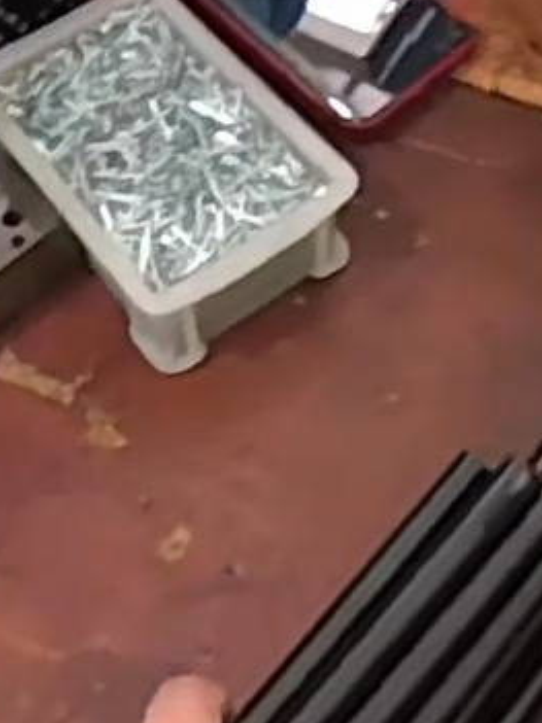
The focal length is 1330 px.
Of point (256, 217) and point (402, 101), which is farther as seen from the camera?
point (402, 101)

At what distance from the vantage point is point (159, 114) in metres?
0.52

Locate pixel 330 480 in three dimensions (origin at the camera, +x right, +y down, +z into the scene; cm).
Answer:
(2.2, 4.2, 49.1)

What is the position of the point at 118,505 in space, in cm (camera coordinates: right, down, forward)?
(-5.4, 5.0, 48.8)

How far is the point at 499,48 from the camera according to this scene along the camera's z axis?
574mm

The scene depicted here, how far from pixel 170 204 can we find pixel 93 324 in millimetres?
62

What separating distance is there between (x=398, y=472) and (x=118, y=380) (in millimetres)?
111

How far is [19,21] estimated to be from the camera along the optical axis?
0.57 metres

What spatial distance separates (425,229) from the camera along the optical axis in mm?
540

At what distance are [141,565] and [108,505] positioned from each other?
2.6cm

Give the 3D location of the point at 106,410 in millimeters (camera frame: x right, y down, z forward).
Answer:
(-61, 18, 507)

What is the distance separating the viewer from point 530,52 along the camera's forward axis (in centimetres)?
57.0

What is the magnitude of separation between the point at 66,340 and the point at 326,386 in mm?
102

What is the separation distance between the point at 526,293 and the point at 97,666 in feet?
0.69

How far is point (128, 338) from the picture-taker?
0.52m

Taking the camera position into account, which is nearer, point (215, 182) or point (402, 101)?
point (215, 182)

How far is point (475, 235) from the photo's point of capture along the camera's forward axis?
0.54m

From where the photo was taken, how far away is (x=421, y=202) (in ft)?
1.79

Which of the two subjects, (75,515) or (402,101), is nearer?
(75,515)

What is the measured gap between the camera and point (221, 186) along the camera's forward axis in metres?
0.50

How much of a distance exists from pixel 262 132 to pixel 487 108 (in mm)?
116
